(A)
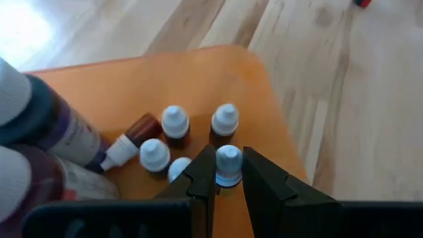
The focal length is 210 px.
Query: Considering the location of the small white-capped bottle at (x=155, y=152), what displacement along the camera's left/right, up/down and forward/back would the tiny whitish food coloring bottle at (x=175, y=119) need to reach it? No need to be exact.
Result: left by 1 cm / down by 2 cm / back by 1 cm
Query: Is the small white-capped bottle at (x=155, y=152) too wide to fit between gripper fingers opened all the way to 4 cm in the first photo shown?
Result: no
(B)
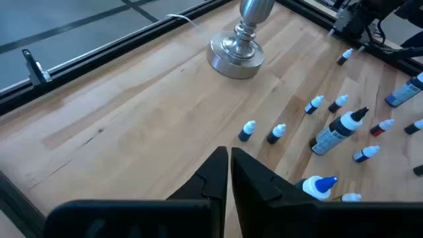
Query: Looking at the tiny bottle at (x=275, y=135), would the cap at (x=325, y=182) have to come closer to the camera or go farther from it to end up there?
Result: farther
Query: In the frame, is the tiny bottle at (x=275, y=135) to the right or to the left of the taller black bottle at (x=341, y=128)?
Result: left
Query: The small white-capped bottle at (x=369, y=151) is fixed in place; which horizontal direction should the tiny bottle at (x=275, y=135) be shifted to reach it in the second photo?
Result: right
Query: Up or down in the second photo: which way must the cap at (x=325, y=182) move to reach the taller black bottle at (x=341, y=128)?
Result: up
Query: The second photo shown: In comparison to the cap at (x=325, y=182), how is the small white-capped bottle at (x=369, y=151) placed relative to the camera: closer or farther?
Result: farther
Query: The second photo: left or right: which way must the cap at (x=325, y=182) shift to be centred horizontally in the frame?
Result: left
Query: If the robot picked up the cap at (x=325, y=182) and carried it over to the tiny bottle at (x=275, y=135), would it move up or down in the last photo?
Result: up
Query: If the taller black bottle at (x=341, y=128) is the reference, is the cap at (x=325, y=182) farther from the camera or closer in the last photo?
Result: closer
